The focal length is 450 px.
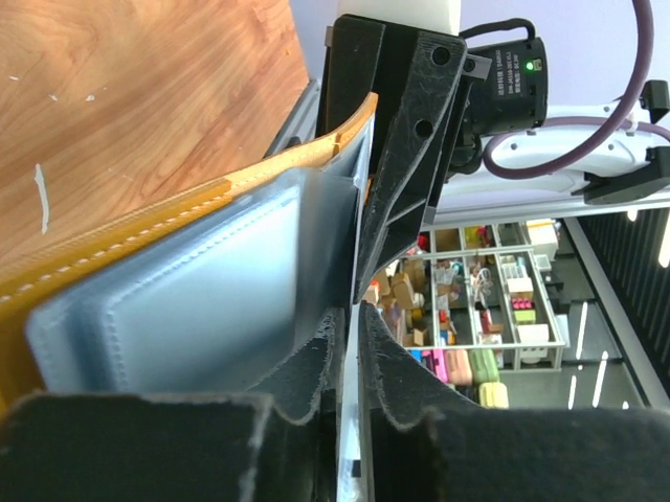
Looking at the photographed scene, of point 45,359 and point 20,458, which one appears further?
point 45,359

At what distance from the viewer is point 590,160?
0.408 metres

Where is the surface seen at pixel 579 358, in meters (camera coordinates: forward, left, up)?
(4.347, -2.429, -1.067)

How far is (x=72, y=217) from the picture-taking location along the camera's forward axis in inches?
9.52

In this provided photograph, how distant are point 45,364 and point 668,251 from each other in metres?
4.713

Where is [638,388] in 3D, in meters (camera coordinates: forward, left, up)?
(4.028, -2.822, -1.282)

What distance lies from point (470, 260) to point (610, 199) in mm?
5036

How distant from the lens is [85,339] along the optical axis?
0.073 metres

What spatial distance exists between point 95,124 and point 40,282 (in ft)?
0.742

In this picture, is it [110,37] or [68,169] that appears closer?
[68,169]

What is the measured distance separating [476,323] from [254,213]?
195.36 inches

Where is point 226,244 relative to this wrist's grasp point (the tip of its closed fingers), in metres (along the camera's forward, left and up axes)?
(-0.052, 0.029, 0.020)

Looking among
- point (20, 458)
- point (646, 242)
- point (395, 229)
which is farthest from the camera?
point (646, 242)

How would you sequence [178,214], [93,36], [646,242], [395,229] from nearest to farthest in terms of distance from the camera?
[178,214] < [395,229] < [93,36] < [646,242]

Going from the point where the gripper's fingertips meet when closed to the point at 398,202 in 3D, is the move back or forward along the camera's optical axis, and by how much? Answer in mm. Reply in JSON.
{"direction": "forward", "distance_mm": 65}

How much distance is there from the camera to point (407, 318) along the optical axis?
5.011m

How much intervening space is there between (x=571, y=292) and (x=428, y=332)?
159.0cm

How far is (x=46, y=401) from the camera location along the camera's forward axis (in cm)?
3.5

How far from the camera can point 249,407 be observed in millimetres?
34

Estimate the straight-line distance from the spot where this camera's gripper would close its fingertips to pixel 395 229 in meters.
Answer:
0.091

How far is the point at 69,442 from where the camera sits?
0.032m

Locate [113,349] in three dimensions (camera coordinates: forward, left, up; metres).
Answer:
(0.076, 0.037, -0.016)

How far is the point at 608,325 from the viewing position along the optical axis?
14.413ft

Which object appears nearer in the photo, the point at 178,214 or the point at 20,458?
the point at 20,458

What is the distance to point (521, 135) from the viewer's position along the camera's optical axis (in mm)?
374

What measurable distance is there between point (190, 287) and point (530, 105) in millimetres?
255

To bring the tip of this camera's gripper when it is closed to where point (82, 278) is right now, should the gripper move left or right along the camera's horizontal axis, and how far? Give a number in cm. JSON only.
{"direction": "left", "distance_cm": 4.8}
